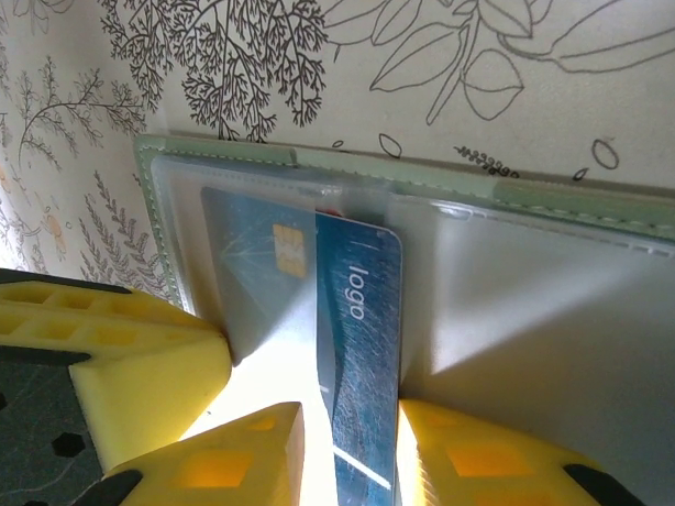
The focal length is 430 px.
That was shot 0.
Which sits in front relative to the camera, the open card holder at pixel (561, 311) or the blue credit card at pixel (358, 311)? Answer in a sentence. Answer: In this photo, of the open card holder at pixel (561, 311) and the blue credit card at pixel (358, 311), the one closer to the camera is the open card holder.
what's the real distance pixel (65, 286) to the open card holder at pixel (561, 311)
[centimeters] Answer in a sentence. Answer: A straight line from pixel (65, 286) to the open card holder at pixel (561, 311) would be 12.5 centimeters long.
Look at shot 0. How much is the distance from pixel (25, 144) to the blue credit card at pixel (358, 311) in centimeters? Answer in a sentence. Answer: Between pixel (25, 144) and the blue credit card at pixel (358, 311), the distance is 19.0 centimeters.
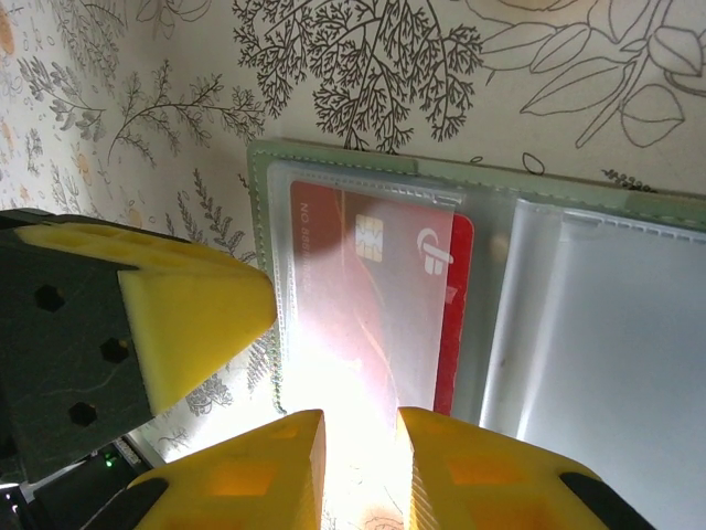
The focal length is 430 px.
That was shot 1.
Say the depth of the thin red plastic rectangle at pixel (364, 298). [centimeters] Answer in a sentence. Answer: Along the camera's viewing axis, the thin red plastic rectangle at pixel (364, 298) is 11.5 centimeters out.
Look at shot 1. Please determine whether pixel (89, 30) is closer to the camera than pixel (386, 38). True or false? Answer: False
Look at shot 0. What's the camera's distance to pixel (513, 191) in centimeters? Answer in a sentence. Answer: The range from the camera to pixel (513, 191) is 6.4 centimeters.
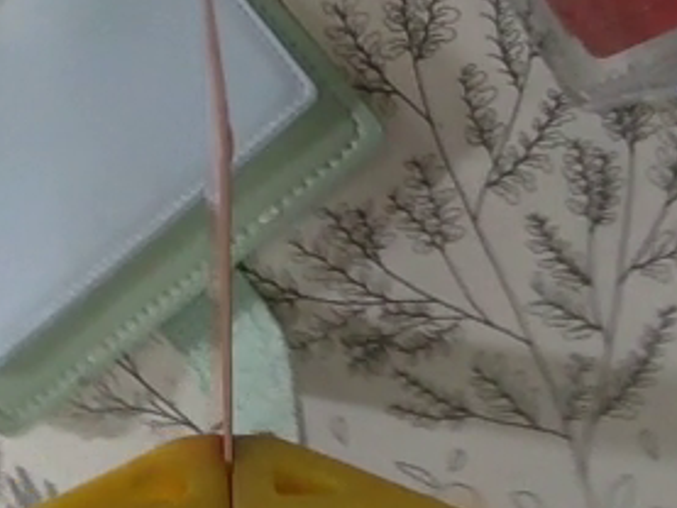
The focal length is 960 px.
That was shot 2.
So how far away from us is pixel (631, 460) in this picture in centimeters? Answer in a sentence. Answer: In this image, the depth of pixel (631, 460) is roughly 20.3 centimeters.
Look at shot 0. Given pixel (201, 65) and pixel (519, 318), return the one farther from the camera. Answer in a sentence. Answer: Between pixel (201, 65) and pixel (519, 318), the more distant from the lens is pixel (201, 65).
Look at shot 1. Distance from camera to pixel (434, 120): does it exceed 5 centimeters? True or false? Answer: True
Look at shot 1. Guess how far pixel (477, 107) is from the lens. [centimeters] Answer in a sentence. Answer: In camera coordinates, pixel (477, 107) has a depth of 9.0 centimeters.
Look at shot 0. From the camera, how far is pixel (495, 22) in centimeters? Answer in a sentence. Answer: Pixel (495, 22) has a depth from the camera of 6.1 centimeters.
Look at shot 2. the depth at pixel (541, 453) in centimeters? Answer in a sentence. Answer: The camera is separated from pixel (541, 453) by 20.3 centimeters.
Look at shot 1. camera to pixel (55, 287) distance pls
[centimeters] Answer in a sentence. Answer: In camera coordinates, pixel (55, 287) has a depth of 9.3 centimeters.
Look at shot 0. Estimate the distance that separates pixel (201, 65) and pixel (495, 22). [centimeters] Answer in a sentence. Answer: Pixel (201, 65) and pixel (495, 22) are 7.0 centimeters apart.
